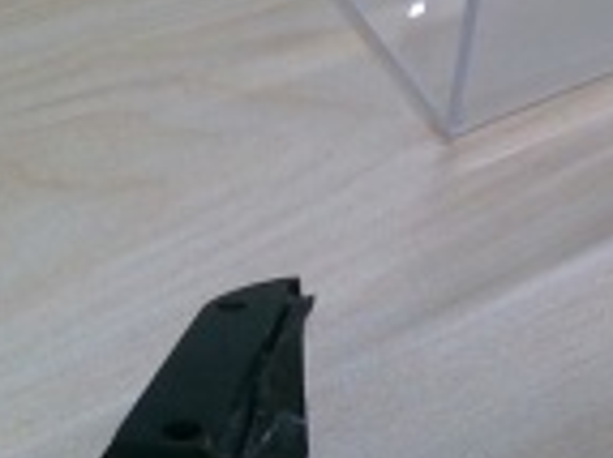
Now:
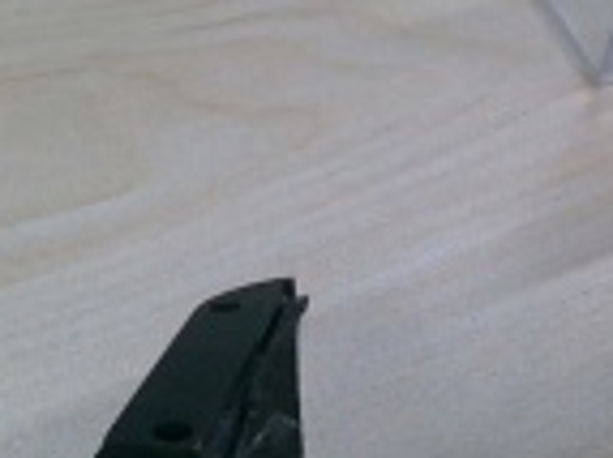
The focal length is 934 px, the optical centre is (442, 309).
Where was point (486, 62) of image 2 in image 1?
[333, 120]
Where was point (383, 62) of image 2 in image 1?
[231, 127]
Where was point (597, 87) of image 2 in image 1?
[448, 139]
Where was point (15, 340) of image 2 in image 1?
out of view
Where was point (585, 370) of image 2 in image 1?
[442, 417]
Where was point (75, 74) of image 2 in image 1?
out of view
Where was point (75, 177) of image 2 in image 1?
out of view
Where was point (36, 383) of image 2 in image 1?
out of view
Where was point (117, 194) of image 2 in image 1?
out of view
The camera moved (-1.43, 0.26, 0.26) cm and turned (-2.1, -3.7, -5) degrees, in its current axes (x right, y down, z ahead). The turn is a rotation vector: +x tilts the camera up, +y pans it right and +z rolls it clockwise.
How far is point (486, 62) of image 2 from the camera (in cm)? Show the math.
In image 1: (333, 120)
Lens distortion: small
Corrected for the turn = (333, 120) rotated by (2.1, 3.7, 5) degrees = (411, 79)
Parallax in x = 411 - 486 = -75 px
Pixels from centre = 411 - 442 = -31 px
Depth = (focal length · move right - pixels from centre · move ahead) / parallax = (934 · (-1.43) - (-31) · 0.26) / (-75) = (-1335.62 - (-8.06)) / (-75) = -1327.56 / (-75) = 17.7 cm
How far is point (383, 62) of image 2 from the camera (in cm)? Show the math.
In image 1: (231, 127)
Lens distortion: small
Corrected for the turn = (231, 127) rotated by (2.1, 3.7, 5) degrees = (310, 79)
Parallax in x = 310 - 383 = -73 px
Pixels from centre = 310 - 442 = -132 px
Depth = (focal length · move right - pixels from centre · move ahead) / parallax = (934 · (-1.43) - (-132) · 0.26) / (-73) = (-1335.62 - (-34.32)) / (-73) = -1301.3 / (-73) = 17.8 cm
